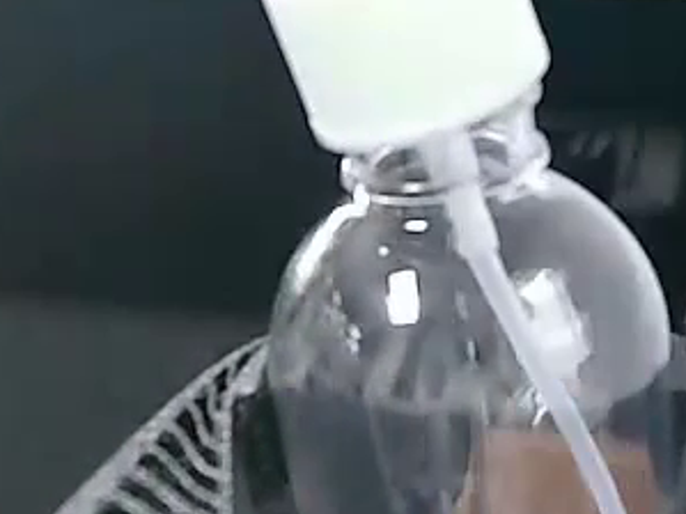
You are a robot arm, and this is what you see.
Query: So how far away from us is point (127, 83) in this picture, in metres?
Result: Somewhere near 0.774 m.
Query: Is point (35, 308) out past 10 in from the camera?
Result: Yes
